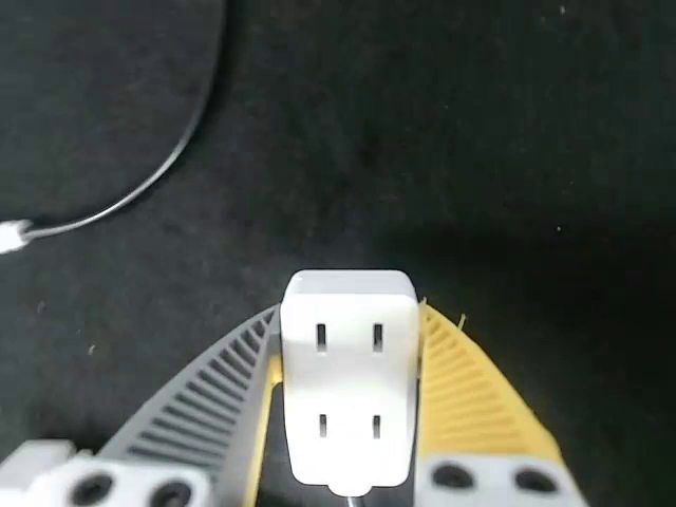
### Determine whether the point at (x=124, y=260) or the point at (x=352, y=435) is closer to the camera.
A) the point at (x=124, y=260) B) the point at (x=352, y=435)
B

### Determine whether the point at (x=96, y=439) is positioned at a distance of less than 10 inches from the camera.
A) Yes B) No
A

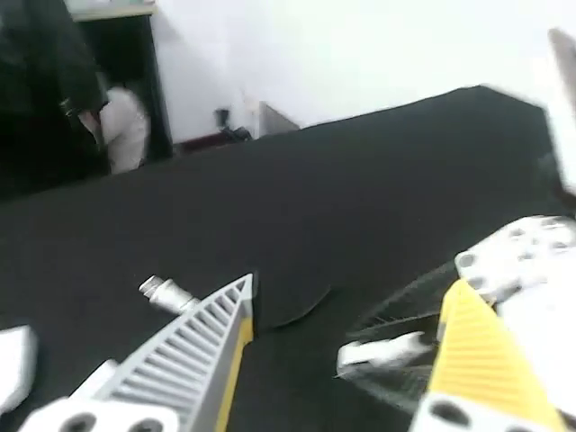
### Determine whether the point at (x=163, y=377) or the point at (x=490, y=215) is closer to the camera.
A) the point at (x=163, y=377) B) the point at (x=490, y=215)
A

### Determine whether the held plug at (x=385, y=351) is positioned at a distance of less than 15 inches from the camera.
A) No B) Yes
B

